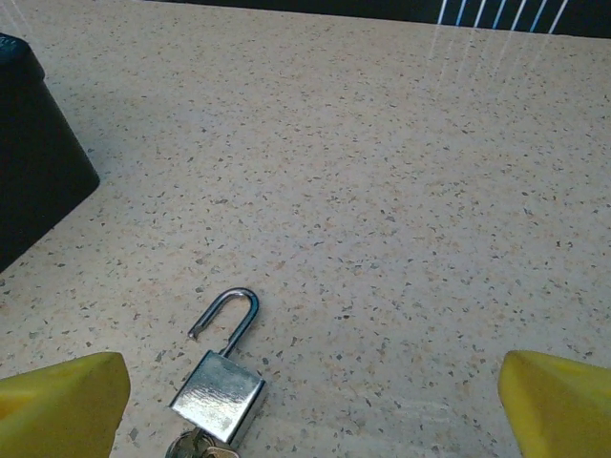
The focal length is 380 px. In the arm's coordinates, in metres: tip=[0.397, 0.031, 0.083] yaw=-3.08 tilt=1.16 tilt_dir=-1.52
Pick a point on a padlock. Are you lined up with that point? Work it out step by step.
Padlock: pixel (221, 395)
Going straight down, the gripper lands at: (306, 437)
Offset right in the image ≈ -0.033 m
Offset up in the image ≈ 0.011 m
Image right, in the arm's axes = (cos(yaw), sin(yaw)) = (cos(-3.08), sin(-3.08)) = (-0.998, -0.062)
Image up, in the arm's axes = (-sin(yaw), cos(yaw)) = (0.062, -0.998)
Move = offset right × image right + offset up × image up = -0.033 × (-0.998, -0.062) + 0.011 × (0.062, -0.998) = (0.034, -0.009) m
Goal = tip + move = (0.397, 0.031) + (0.034, -0.009) = (0.431, 0.022) m
Length of the move = √(0.034² + (-0.009)²) = 0.035 m
Lined up (within 0.02 m)? 0.035 ≥ 0.02, so no
